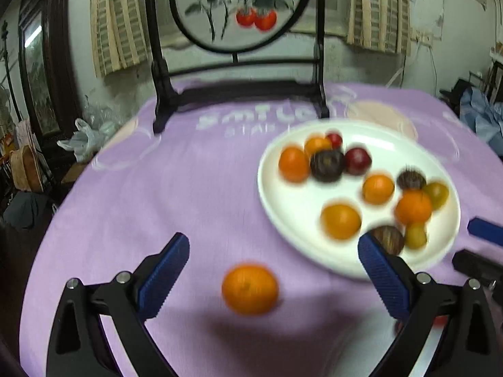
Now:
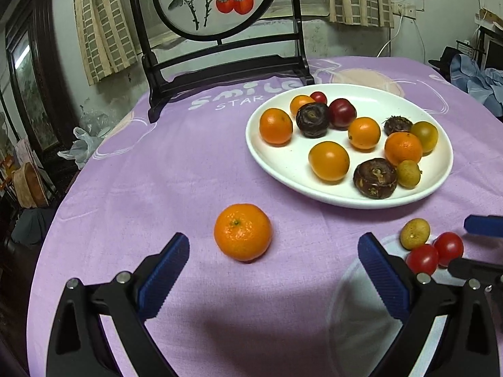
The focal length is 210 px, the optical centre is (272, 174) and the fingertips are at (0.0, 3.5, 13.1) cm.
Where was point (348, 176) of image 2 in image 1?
[358, 234]
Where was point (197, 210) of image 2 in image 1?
[201, 254]
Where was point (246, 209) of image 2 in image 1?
[255, 272]
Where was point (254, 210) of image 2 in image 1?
[263, 274]
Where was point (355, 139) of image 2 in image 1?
[369, 195]
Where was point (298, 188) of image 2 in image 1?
[307, 252]
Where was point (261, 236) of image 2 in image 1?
[268, 297]
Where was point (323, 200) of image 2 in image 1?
[332, 269]
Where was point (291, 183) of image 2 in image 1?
[300, 243]
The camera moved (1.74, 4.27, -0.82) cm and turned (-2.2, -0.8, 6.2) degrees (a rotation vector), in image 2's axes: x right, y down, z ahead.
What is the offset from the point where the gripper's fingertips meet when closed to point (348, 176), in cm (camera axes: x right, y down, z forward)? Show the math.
Same point in image 1: (358, 234)
Lens distortion: too large to triangulate
Depth ≈ 20.4 cm
Right of the camera ≈ 7.7 cm
Down from the camera ≈ 0.2 cm
From the fingertips = (right, down, depth) - fingertips = (7.7, 0.2, 20.4) - (0.0, 3.5, 13.1) = (7.7, -3.3, 7.3) cm
Would the fingertips close on that exact spot? no
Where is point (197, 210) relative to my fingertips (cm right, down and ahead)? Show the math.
Same point in image 1: (201, 254)
Lens distortion: too large to triangulate
Depth ≈ 20.2 cm
Right of the camera ≈ -7.6 cm
Down from the camera ≈ 3.7 cm
From the fingertips = (right, down, depth) - fingertips = (-7.6, 3.7, 20.2) - (0.0, 3.5, 13.1) = (-7.6, 0.2, 7.1) cm
Would the fingertips close on that exact spot? no
